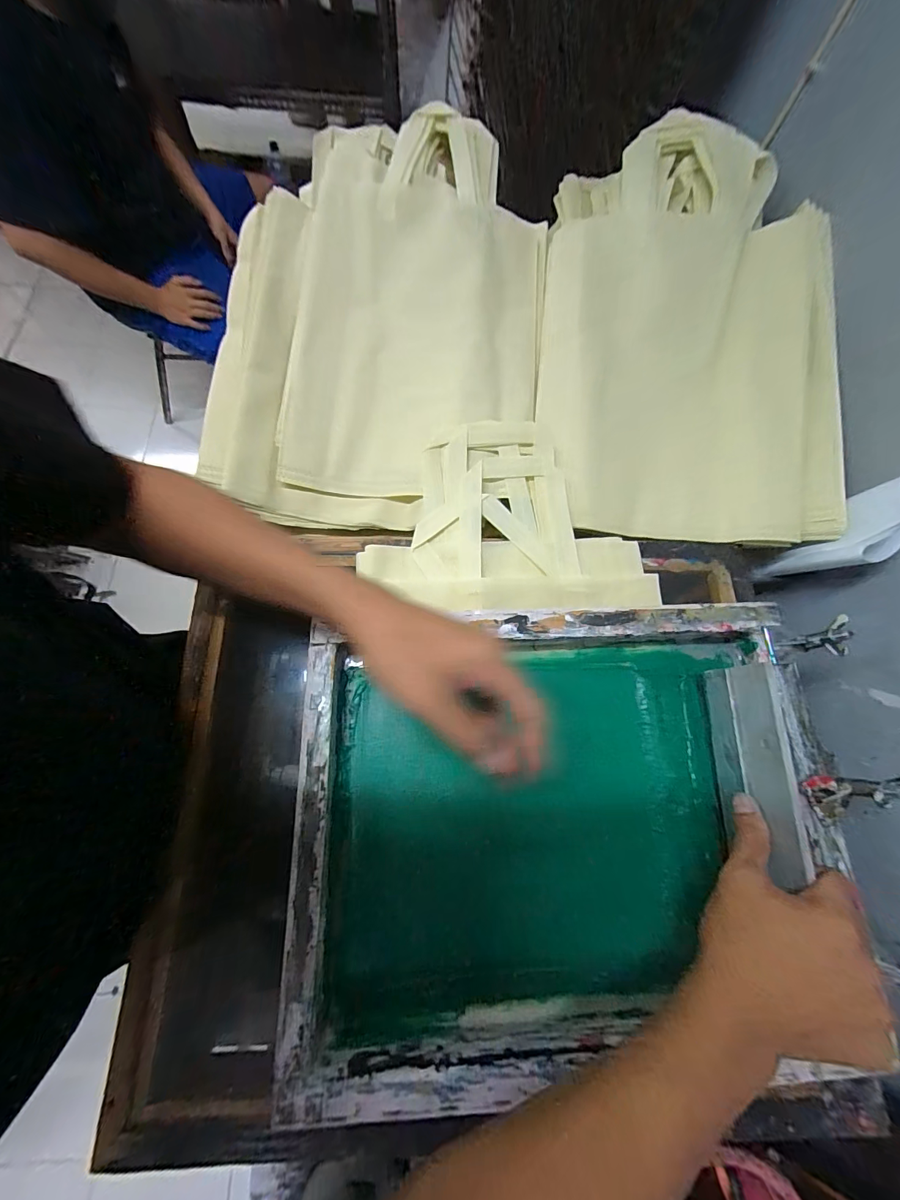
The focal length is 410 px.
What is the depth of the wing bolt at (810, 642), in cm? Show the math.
Opposite edges: (778, 659), (850, 628)
Actual size ≈ 7.1 cm
Size in pixels = √((850 - 778)² + (659 - 628)²) = 78 px
Distance = focal length · actual size / size in pixels = 410 · 7.1 / 78 = 37.3 cm
